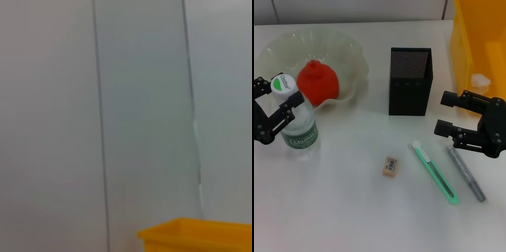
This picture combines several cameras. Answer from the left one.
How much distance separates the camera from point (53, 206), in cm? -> I'd estimate 52.0 centimetres.
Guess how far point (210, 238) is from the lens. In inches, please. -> 23.3 inches or so.
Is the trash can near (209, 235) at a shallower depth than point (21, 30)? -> nope
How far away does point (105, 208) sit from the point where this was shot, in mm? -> Roughly 605 millimetres.
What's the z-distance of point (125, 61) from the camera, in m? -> 0.706 metres or so.
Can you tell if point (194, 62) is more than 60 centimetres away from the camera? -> yep
